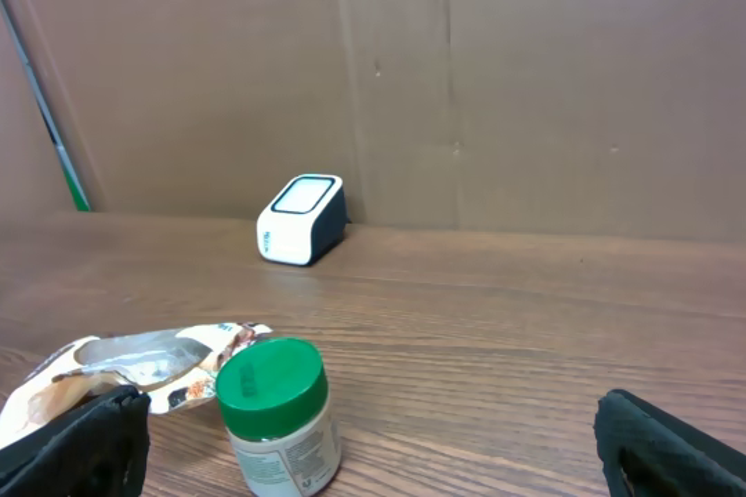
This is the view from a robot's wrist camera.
The straight-line distance between the gripper tips and the green-lidded jar is 18.7 cm.
